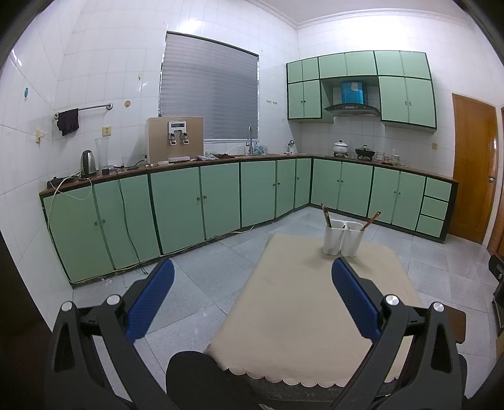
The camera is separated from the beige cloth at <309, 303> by 0.48 metres.
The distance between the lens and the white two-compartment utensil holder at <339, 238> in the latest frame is 0.67 metres.
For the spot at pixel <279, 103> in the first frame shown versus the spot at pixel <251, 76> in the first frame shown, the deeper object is the spot at pixel <279, 103> in the first frame shown.
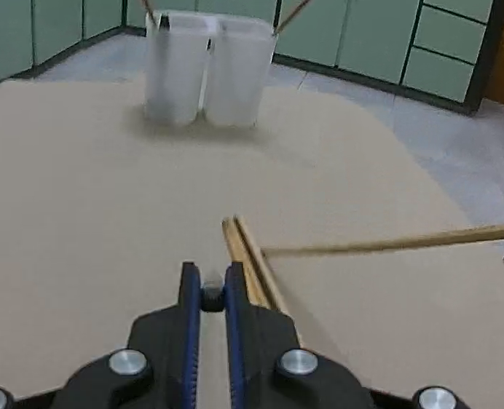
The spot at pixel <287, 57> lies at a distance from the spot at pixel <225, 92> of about 2.00 metres.
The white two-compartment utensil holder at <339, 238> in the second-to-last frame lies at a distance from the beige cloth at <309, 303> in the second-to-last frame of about 0.30 metres.
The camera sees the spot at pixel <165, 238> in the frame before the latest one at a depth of 1.49 metres.
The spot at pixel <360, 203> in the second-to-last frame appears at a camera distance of 2.34 metres.
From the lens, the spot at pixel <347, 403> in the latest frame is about 0.07 metres away.
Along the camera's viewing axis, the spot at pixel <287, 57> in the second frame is 2.39 metres out.
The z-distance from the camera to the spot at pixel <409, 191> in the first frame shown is 1.78 metres.
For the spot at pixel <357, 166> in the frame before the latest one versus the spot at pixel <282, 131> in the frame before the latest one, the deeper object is the spot at pixel <282, 131> in the frame before the latest one.
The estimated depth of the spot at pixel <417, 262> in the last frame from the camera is 0.39 metres.
